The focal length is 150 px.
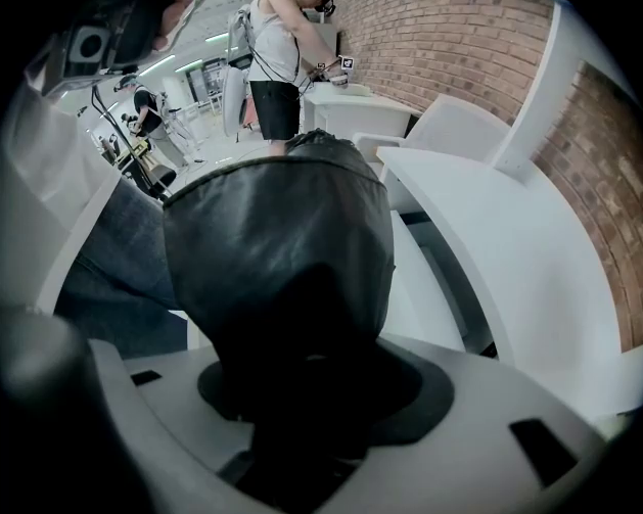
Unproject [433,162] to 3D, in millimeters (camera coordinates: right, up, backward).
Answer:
(168, 142, -182)

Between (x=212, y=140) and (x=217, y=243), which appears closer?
(x=217, y=243)

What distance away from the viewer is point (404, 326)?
255mm

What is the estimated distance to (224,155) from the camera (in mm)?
1803

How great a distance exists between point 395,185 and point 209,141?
3.820 metres

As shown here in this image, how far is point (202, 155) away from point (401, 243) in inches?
122.53

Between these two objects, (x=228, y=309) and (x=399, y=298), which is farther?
(x=399, y=298)

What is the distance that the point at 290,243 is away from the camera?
6.3cm

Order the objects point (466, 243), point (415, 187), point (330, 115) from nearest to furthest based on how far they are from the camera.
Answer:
point (466, 243), point (415, 187), point (330, 115)

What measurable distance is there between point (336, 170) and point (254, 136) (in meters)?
3.105

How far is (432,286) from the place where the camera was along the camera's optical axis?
213mm

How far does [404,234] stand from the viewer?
0.863 ft

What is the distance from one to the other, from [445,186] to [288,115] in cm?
102.6

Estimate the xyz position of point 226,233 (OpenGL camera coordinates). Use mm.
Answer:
(-38, 9, -57)

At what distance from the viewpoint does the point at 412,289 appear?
0.258m

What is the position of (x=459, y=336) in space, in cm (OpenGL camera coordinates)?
(20.8, -12.0, -17.2)

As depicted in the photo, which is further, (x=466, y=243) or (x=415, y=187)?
(x=415, y=187)

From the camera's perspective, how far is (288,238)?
0.063 m

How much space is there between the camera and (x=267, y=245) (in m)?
0.061

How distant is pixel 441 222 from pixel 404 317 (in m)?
0.200

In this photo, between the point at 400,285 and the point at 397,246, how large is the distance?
0.252 feet

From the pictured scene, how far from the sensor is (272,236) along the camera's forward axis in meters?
0.061

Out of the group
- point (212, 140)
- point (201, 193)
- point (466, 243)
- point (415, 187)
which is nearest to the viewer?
point (201, 193)
